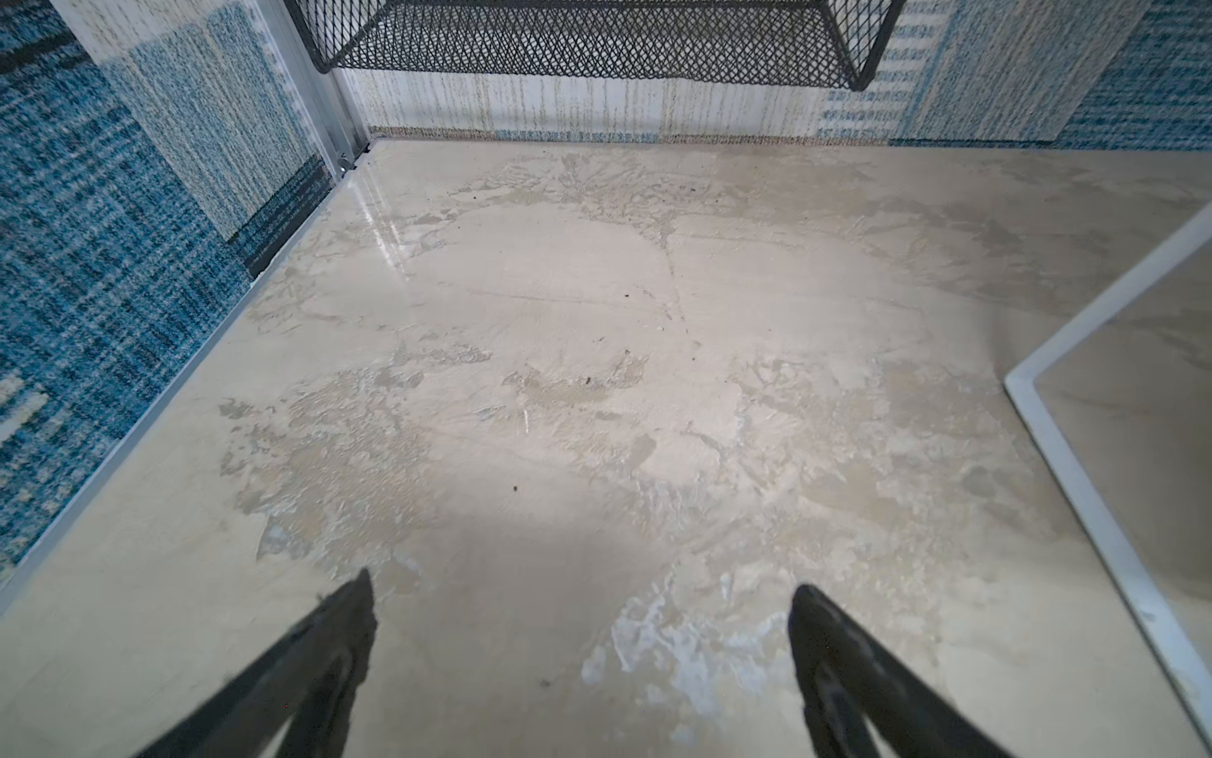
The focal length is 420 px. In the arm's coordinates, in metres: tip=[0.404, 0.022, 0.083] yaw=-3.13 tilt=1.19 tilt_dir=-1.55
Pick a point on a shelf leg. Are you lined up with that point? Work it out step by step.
Shelf leg: at (1075, 472)
Where the gripper would land if lowered straight down: (586, 667)
Error right in the image ≈ 0.204 m
Error up in the image ≈ 0.058 m
Image right, in the arm's axes = (cos(yaw), sin(yaw)) = (cos(-3.13), sin(-3.13)) = (-1.000, -0.012)
Image up, in the arm's axes = (-sin(yaw), cos(yaw)) = (0.012, -1.000)
Move = error right × image right + error up × image up = 0.204 × (-1.000, -0.012) + 0.058 × (0.012, -1.000) = (-0.203, -0.060) m
Goal = tip + move = (0.404, 0.022) + (-0.203, -0.060) = (0.201, -0.038) m
Length of the move = √((-0.203)² + (-0.060)²) = 0.212 m
Lined up (within 0.02 m)? 0.212 ≥ 0.02, so no
